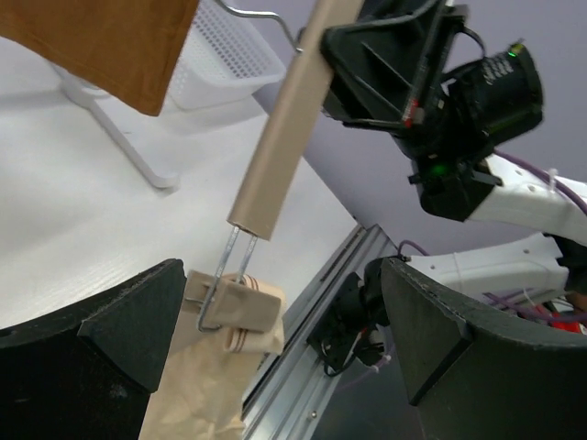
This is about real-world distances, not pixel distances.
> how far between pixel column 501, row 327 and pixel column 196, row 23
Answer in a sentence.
A straight line from pixel column 501, row 327 to pixel column 196, row 23 would be 34 inches long.
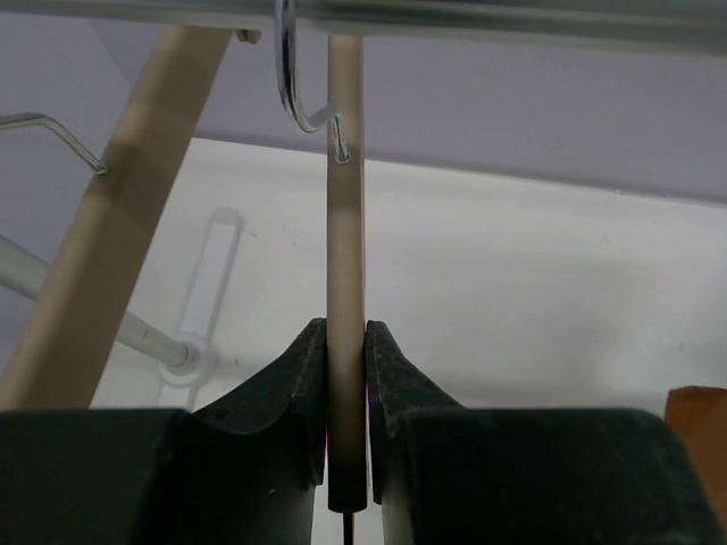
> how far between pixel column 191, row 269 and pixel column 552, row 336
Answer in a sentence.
A straight line from pixel column 191, row 269 to pixel column 552, row 336 would be 17 inches long.
